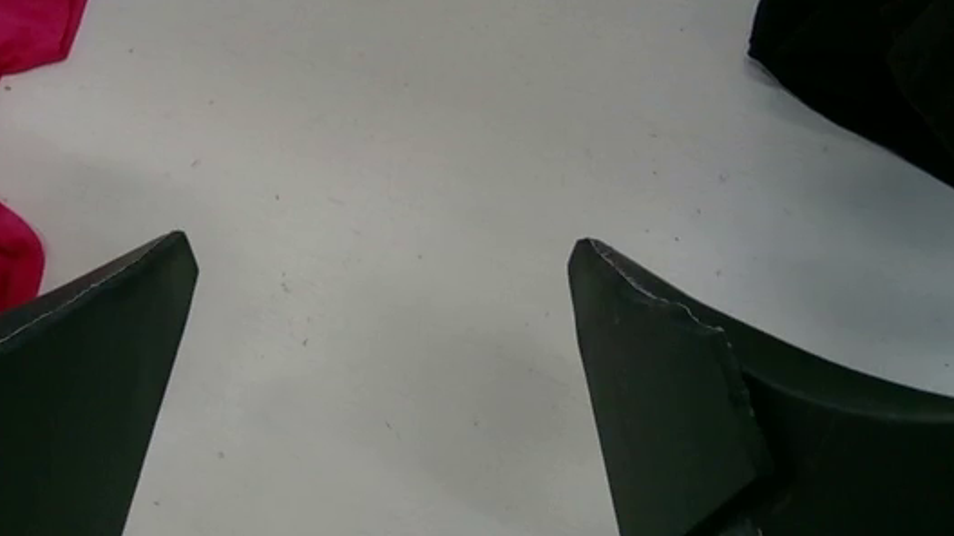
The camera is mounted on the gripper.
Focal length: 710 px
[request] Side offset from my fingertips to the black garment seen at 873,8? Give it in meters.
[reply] 0.191 m to the right.
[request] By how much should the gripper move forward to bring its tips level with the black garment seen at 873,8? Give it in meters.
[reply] About 0.150 m.
